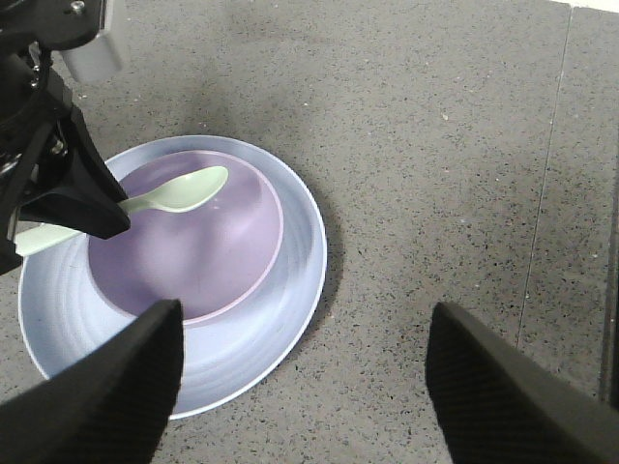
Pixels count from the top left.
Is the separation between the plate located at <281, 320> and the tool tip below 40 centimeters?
yes

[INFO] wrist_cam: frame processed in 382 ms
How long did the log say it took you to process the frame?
The log says the frame was processed in 382 ms.

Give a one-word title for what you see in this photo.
Tableware

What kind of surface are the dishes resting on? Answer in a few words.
A grey, speckled surface

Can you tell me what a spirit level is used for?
A spirit level is used to check whether a surface is perfectly horizontal or vertical.

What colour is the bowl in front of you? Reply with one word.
Purple

